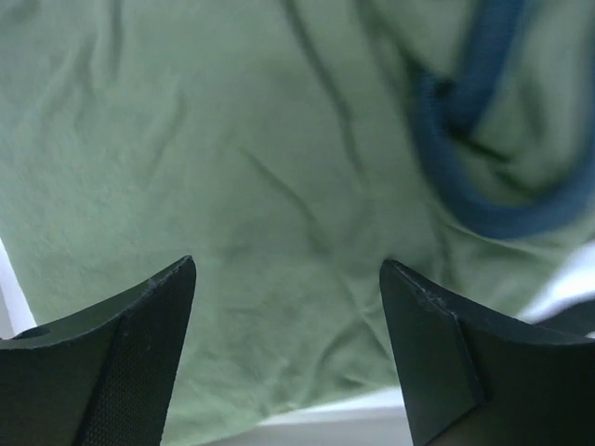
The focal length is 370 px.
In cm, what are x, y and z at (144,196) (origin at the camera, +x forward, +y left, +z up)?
(16.7, 7.1, 1.3)

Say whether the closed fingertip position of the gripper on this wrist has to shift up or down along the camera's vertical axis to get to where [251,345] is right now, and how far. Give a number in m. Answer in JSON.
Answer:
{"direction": "down", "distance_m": 0.043}

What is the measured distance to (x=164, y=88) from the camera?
0.151 metres

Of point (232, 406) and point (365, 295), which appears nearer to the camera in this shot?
point (365, 295)

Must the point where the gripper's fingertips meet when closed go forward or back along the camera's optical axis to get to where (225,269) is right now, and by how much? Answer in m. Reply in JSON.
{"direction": "forward", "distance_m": 0.020}

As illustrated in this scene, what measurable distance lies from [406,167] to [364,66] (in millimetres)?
40

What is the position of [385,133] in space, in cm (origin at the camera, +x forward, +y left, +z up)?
(13.6, -3.3, 3.4)

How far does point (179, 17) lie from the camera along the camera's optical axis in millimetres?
140

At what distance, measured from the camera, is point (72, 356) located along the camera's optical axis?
0.067m

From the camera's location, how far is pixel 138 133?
0.159 m

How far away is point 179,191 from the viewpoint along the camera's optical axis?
0.534 feet

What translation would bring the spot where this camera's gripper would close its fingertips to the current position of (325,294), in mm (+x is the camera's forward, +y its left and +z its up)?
(20, -16, -14)

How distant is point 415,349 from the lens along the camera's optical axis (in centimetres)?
11.5

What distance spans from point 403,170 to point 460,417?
3.39 inches

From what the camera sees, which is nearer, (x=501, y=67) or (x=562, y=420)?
(x=562, y=420)

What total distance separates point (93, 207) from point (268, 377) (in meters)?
0.123

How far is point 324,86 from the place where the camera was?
137 mm

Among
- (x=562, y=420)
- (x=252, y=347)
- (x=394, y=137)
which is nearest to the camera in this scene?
(x=562, y=420)

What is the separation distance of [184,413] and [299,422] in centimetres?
7.1

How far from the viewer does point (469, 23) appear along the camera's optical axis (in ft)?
0.364

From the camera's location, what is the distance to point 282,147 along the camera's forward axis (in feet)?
0.487

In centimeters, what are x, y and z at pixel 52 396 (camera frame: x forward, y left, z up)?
(6.2, 4.2, -2.9)

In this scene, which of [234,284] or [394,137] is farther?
[234,284]

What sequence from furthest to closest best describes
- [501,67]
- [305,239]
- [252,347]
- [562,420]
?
[252,347]
[305,239]
[501,67]
[562,420]

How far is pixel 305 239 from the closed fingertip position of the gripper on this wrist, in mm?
19

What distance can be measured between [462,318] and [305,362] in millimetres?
115

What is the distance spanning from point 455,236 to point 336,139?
0.198ft
